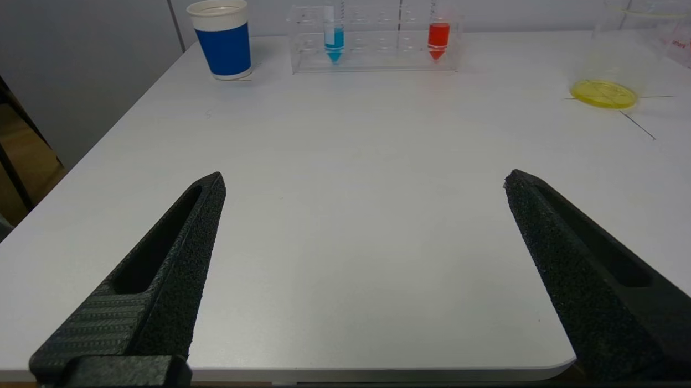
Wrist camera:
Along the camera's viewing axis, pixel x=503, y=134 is 39.8 centimetres out.
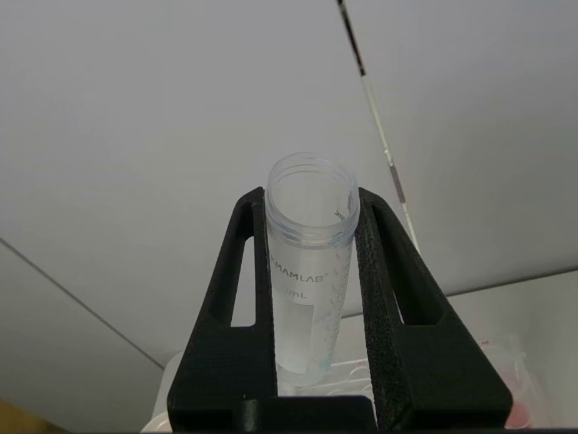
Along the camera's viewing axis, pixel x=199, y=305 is 50.3 centimetres out.
